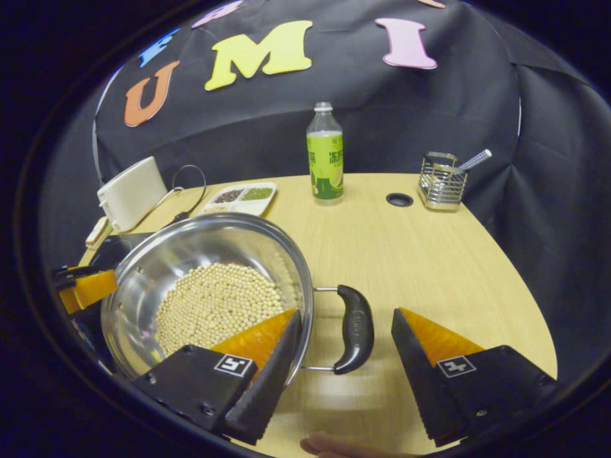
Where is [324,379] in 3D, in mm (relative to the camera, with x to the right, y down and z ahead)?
(9, 157, 142)

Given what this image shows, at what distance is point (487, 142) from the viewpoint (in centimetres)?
45.4

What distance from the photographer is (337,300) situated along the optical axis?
218 millimetres

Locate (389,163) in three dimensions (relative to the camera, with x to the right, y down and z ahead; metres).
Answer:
(0.267, -0.247, 0.596)

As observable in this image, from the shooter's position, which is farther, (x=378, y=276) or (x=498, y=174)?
(x=498, y=174)

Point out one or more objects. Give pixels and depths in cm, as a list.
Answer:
- pot (191, 248): 26.1 cm

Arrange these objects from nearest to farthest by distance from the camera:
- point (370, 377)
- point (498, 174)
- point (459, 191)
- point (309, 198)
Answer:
point (370, 377) < point (459, 191) < point (309, 198) < point (498, 174)

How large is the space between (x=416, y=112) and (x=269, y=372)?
723 millimetres

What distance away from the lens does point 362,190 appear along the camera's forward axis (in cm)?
43.9

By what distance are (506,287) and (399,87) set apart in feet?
2.110

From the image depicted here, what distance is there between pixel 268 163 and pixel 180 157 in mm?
363

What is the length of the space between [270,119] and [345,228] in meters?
0.474

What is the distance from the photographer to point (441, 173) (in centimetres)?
31.4

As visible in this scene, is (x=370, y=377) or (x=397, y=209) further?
(x=397, y=209)

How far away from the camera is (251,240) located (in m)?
0.242

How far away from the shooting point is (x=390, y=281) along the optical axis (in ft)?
0.745

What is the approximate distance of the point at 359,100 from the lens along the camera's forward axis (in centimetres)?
48.0

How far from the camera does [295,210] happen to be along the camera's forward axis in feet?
1.306
